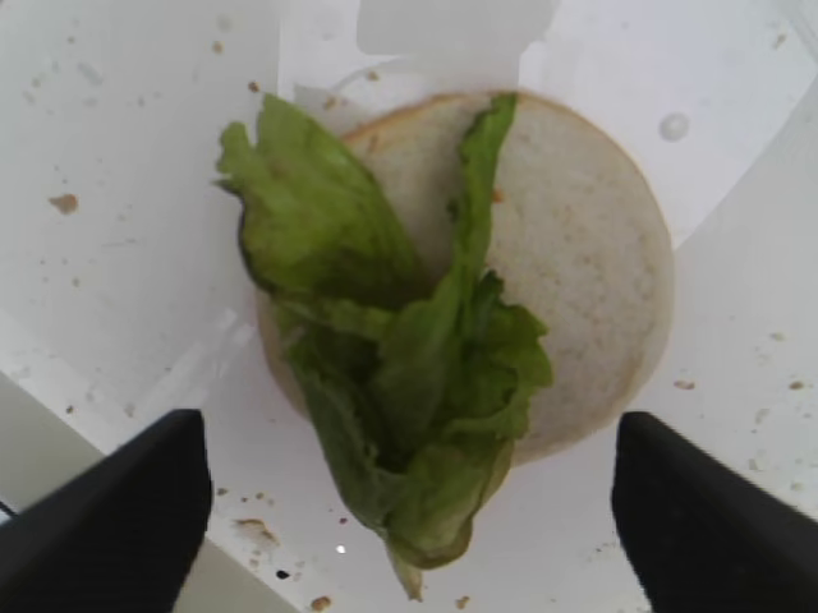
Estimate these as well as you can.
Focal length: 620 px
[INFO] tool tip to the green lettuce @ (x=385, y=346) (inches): 1
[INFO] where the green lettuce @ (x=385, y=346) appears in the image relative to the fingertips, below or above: above
